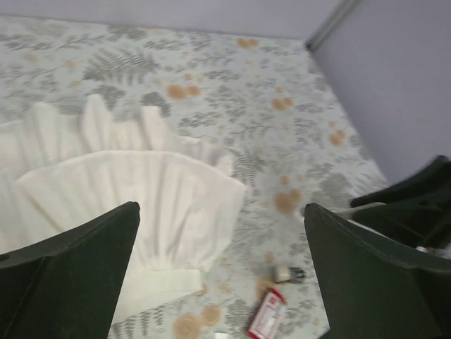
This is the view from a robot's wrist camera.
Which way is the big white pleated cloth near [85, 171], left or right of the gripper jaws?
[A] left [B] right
[A] left
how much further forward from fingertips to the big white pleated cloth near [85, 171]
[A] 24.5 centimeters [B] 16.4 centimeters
[B] 16.4 centimeters
